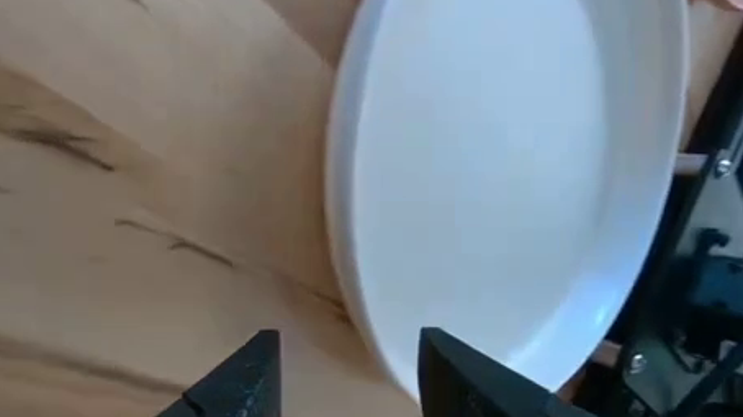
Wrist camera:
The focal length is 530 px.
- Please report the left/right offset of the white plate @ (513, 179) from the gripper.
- 65mm right
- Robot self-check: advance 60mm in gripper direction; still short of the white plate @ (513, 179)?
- yes
